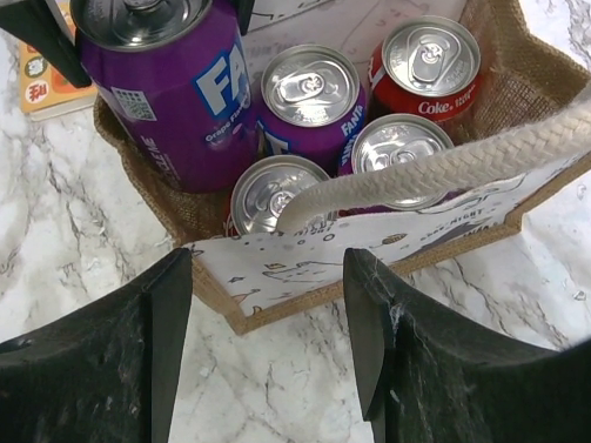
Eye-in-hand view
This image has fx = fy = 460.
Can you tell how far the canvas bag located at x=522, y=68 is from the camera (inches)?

Close to 9.1 in.

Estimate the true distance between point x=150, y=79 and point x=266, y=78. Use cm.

Roughly 9.8 cm in a straight line.

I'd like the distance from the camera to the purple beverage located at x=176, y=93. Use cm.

I'd estimate 17.6 cm.

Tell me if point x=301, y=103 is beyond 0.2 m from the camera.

yes

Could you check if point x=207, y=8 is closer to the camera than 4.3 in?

no

